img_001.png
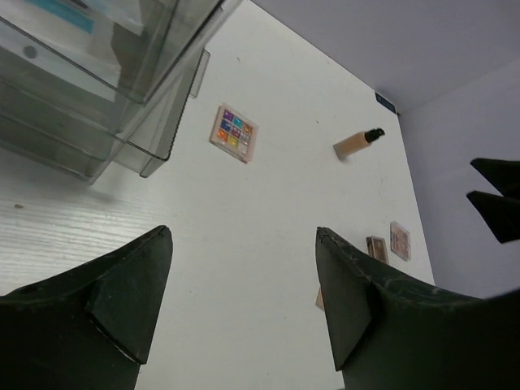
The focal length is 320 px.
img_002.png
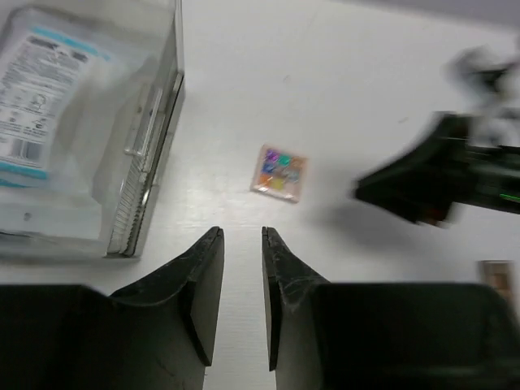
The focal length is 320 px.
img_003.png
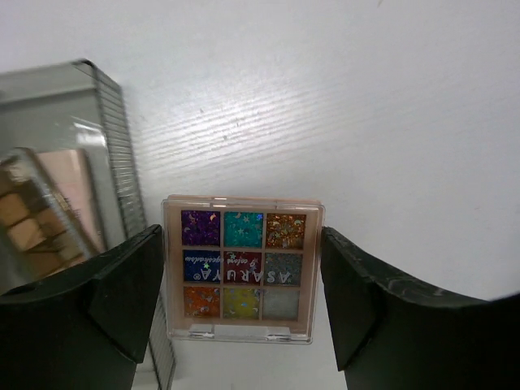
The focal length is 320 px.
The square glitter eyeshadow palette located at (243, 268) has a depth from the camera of 0.148 m.
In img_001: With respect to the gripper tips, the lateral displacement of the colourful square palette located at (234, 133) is 0.027 m to the left.
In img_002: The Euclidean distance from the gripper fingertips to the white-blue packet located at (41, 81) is 0.209 m.
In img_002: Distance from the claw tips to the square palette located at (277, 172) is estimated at 0.324 m.
